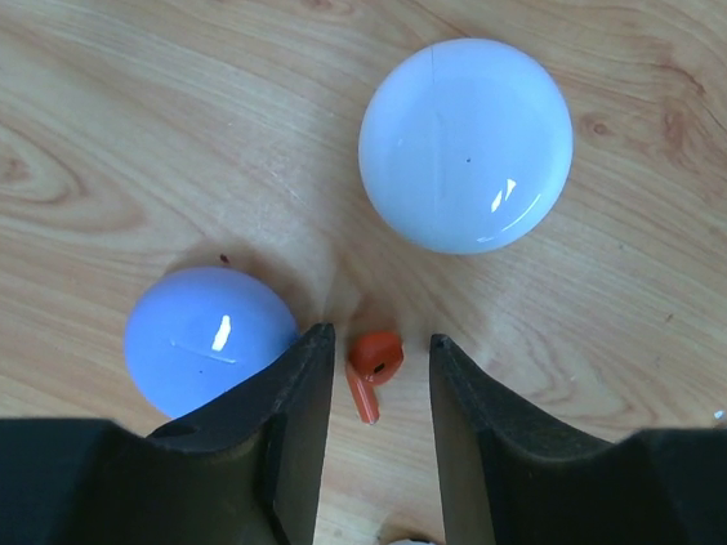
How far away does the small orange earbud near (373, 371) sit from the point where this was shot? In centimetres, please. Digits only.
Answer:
14.9
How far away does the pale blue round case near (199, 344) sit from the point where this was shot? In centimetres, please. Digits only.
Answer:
13.4
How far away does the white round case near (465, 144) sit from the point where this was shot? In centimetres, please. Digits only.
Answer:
11.0
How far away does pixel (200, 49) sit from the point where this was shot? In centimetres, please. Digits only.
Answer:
12.6
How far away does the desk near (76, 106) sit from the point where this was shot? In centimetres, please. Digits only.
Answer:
13.4
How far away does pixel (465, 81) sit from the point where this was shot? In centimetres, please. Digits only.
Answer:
10.6
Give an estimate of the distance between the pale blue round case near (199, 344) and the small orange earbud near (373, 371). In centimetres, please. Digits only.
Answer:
5.0
